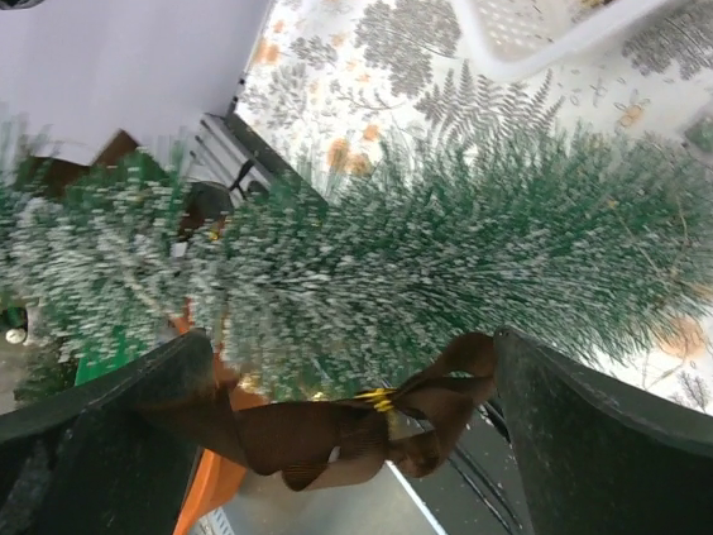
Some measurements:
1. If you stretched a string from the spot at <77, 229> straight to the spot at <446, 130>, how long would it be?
Just about 38.8 centimeters.
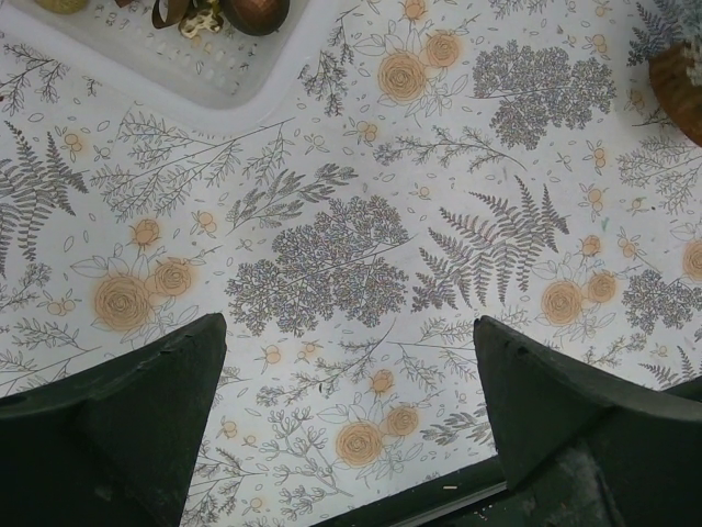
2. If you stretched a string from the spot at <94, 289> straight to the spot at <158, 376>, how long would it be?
Just about 26.8 centimeters.
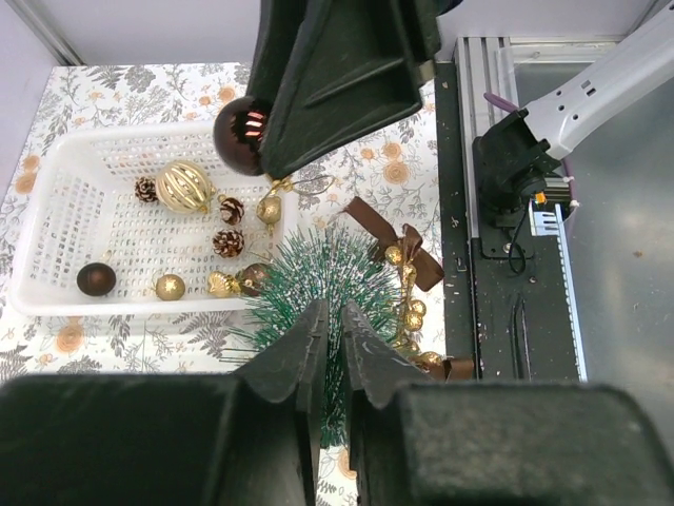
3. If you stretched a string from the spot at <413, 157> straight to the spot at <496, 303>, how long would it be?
Just about 25.4 centimeters.
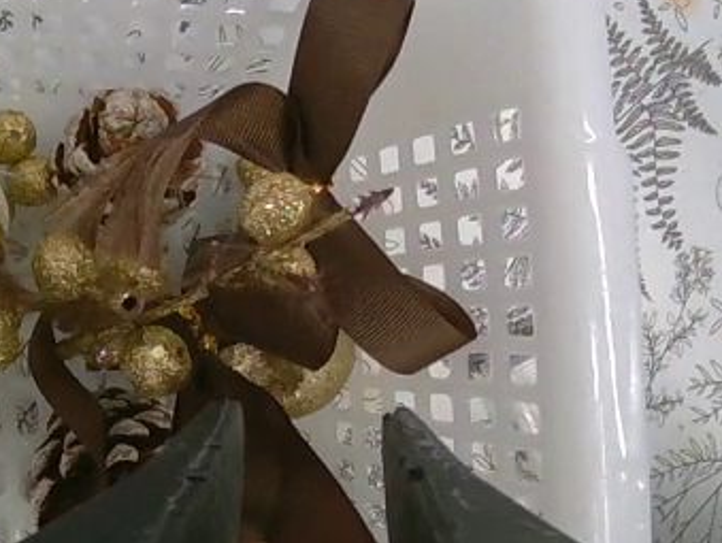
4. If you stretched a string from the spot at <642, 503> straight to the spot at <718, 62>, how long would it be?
Just about 20.5 centimeters.
